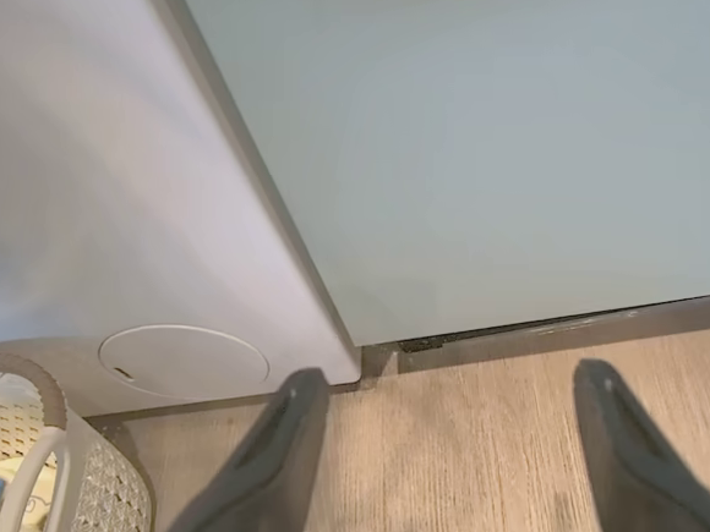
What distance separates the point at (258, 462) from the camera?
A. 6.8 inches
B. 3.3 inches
B.
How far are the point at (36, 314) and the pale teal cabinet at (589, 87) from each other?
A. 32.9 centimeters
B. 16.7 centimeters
A.
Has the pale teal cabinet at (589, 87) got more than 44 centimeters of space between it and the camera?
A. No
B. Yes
A.
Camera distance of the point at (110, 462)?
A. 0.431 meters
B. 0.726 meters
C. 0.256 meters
A.
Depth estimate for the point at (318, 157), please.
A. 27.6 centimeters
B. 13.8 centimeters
A.
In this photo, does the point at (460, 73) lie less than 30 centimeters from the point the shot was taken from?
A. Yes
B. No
A.
